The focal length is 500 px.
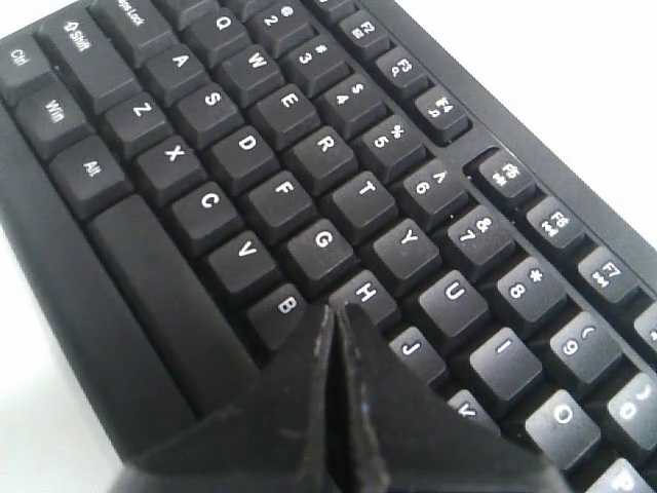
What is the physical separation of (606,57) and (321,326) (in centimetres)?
16.2

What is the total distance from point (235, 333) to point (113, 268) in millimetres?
39

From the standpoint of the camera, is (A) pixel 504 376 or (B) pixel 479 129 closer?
(A) pixel 504 376

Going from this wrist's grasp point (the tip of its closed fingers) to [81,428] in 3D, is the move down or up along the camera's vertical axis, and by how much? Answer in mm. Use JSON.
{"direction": "down", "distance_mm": 20}

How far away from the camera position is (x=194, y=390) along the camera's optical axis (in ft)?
0.409

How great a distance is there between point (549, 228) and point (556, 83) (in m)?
0.073

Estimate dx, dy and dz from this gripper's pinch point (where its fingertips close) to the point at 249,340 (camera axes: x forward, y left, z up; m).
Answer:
(0.010, 0.022, 0.004)

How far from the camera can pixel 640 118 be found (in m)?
0.181

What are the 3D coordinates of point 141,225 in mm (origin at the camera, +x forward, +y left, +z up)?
(140, 51, 0)

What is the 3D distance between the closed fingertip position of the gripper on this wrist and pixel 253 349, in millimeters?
23

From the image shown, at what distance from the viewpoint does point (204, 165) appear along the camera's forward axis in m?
0.149

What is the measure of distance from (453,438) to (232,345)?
0.077 meters

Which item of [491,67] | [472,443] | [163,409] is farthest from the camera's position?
[491,67]

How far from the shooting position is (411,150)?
5.88 inches

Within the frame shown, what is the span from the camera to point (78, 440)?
0.441ft

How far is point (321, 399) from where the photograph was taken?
2.97 inches

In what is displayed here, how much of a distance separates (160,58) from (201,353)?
0.307 feet

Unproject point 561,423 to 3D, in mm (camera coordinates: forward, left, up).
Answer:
(122, -55, -47)

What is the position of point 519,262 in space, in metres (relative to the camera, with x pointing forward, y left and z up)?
(0.138, -0.052, -0.010)

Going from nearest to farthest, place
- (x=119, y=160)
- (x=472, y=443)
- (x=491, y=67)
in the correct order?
(x=472, y=443) < (x=119, y=160) < (x=491, y=67)

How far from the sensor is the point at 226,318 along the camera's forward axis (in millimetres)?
131

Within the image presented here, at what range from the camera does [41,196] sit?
0.146 meters

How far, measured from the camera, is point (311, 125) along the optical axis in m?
0.154

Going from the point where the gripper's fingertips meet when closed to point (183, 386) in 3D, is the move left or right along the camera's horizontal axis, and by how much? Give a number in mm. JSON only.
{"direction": "left", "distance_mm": 38}

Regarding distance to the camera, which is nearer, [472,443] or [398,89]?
[472,443]

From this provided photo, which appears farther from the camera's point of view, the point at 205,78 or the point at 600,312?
the point at 205,78

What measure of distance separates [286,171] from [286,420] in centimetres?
8.9
